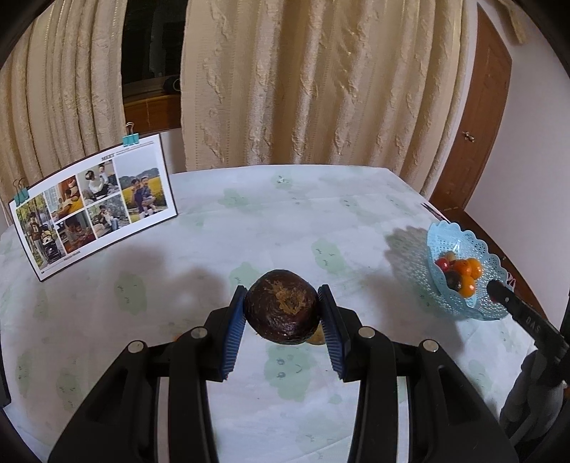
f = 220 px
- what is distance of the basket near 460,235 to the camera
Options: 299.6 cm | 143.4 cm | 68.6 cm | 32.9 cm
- 32.9 cm
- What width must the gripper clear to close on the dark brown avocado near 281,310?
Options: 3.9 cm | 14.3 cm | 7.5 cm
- 3.9 cm
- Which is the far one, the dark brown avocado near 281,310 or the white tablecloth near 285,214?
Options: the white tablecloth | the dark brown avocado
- the white tablecloth
